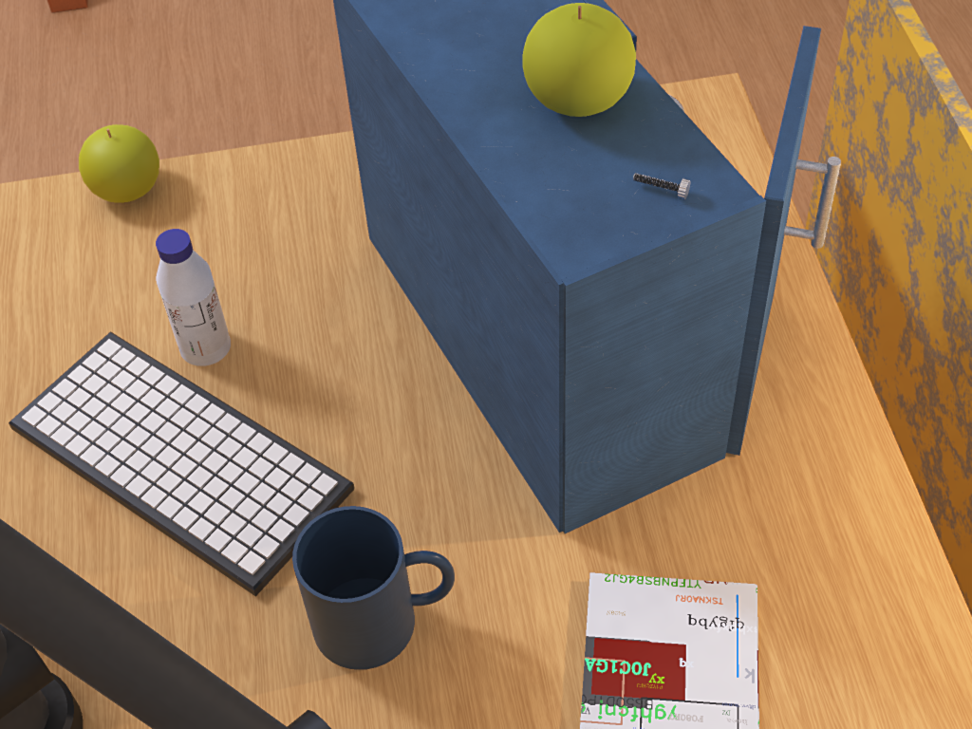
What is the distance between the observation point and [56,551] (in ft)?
4.075

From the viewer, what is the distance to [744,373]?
118.1cm

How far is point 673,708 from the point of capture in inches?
44.15

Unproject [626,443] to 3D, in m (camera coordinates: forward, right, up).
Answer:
(1.171, 0.114, -0.064)

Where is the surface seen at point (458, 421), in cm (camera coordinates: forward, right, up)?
(130.9, -2.5, -5.2)

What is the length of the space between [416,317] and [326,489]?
218 mm

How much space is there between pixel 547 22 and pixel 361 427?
43.6 cm

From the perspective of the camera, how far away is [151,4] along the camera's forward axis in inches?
105.91

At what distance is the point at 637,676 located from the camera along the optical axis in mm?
1139

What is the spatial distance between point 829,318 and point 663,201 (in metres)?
0.402

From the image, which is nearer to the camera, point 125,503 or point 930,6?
point 125,503

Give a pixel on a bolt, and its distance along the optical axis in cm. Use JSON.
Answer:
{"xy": [664, 184], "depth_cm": 102.2}

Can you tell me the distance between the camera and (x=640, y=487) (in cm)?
123.7

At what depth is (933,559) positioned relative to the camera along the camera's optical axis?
1203 mm

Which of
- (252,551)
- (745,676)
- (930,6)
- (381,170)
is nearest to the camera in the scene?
(745,676)

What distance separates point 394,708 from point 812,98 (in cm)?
163.1

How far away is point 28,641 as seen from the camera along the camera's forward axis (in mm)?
894

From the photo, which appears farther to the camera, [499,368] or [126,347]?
[126,347]

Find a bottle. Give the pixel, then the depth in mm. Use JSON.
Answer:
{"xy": [191, 300], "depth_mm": 1288}
